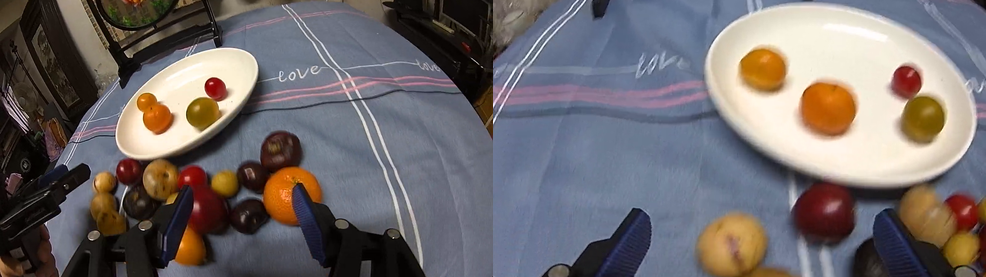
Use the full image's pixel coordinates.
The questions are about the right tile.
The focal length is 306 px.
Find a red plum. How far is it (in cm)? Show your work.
Pixel: (825, 212)
Endpoints: (792, 213), (855, 213)
Size in the image = 855 - 792 = 63 px
True size ≈ 3.6 cm
Distance = focal length * true size / size in the image = 306 * 3.6 / 63 = 17.5 cm
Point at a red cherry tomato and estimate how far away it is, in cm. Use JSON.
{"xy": [906, 81], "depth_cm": 26.0}
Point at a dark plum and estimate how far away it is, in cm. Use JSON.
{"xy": [875, 271], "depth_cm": 14.7}
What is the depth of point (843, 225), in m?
0.16
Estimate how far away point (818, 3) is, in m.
0.45
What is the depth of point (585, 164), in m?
0.21
